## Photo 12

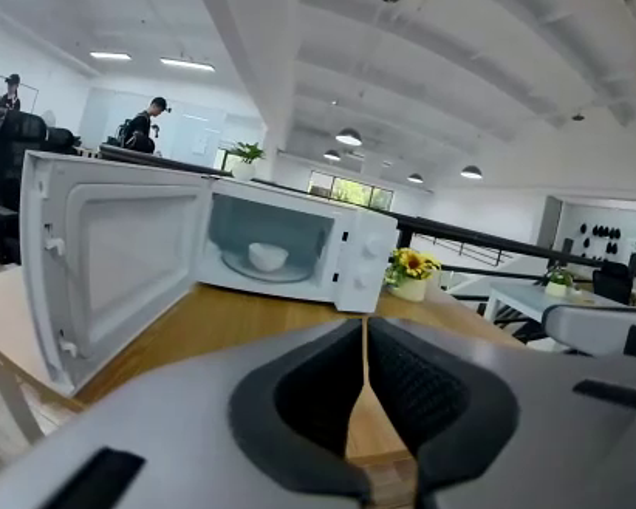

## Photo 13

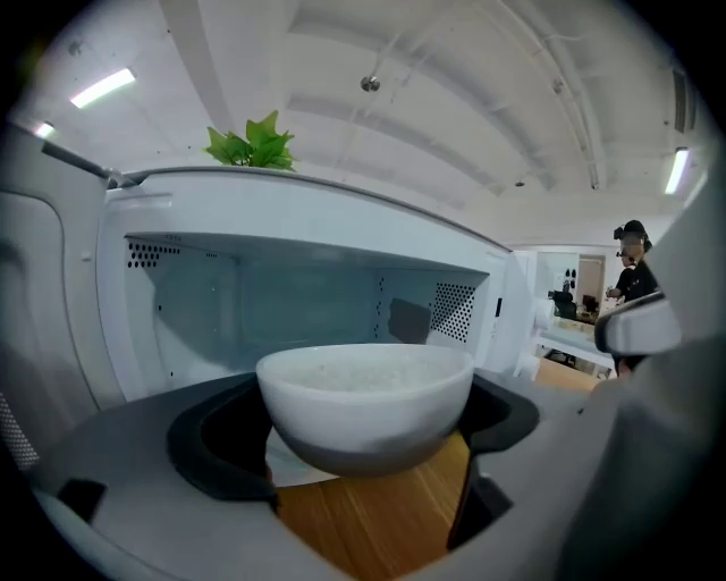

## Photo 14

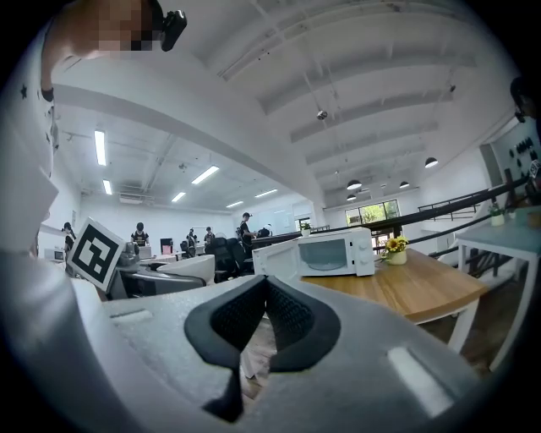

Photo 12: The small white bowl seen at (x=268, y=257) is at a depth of 0.59 m.
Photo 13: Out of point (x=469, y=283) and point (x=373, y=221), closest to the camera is point (x=373, y=221).
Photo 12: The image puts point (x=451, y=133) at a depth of 4.58 m.
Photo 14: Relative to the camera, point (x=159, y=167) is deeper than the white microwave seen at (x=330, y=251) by 2.19 m.
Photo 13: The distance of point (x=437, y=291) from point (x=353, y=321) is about 0.21 m.
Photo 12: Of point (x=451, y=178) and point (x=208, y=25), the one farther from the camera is point (x=451, y=178).
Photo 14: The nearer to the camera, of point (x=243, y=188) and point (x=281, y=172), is point (x=281, y=172).
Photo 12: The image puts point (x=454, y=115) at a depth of 3.79 m.
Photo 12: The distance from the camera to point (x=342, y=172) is 5.60 m.
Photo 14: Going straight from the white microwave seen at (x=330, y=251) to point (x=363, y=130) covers 4.22 m.
